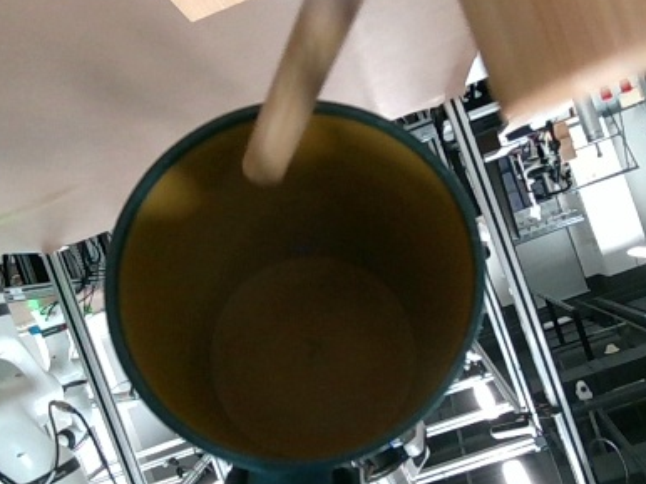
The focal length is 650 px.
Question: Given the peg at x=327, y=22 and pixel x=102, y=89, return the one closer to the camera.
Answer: the peg at x=327, y=22

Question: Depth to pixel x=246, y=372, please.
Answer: 18.6 centimeters

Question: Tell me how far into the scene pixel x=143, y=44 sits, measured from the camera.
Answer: 72.6 centimeters

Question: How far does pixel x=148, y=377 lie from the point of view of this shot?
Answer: 13.4 centimeters

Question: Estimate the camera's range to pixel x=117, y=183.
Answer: 132.1 centimeters

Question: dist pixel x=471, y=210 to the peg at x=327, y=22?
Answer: 5.5 centimeters

